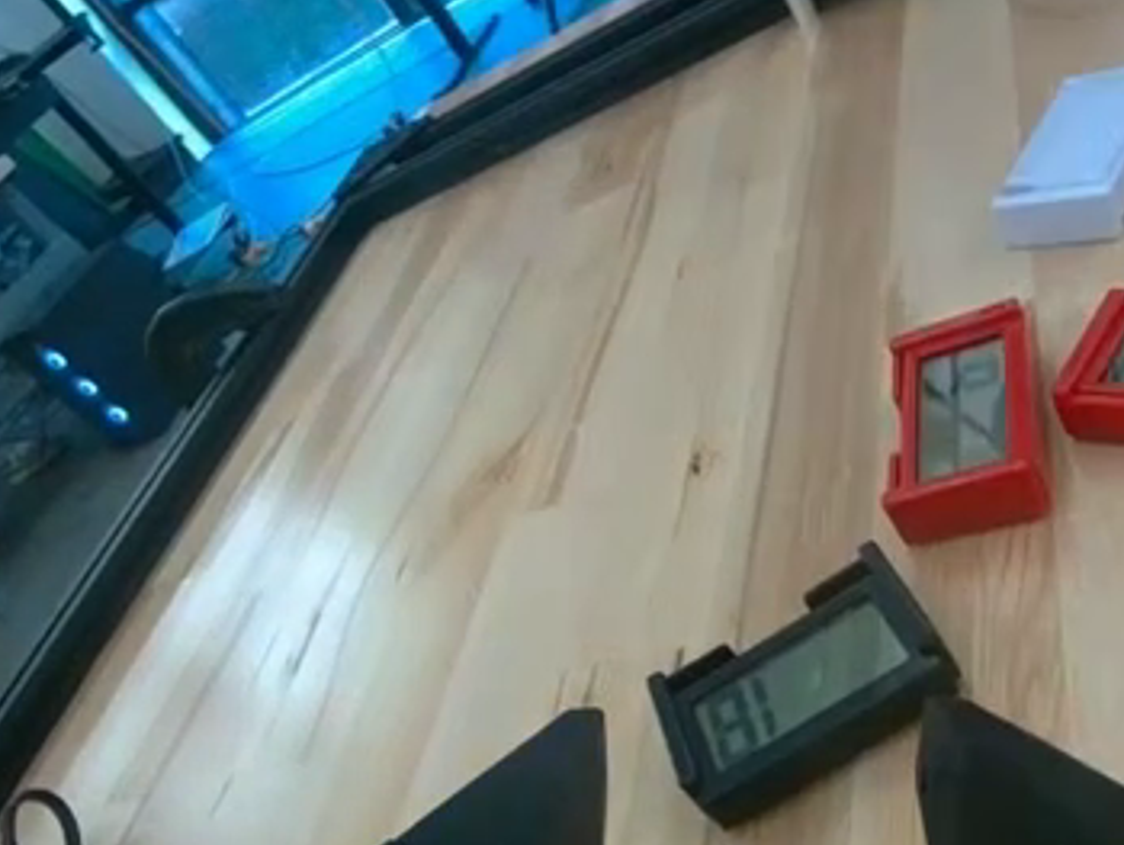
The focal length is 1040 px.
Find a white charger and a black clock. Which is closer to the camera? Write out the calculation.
White charger: at (1074, 181), depth ≈ 28.2 cm
Black clock: at (775, 711), depth ≈ 22.1 cm
Comparison: 22.1 < 28.2
Closer to the camera: black clock
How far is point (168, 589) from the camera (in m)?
0.457
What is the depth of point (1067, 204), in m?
0.281
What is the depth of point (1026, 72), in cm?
36.5
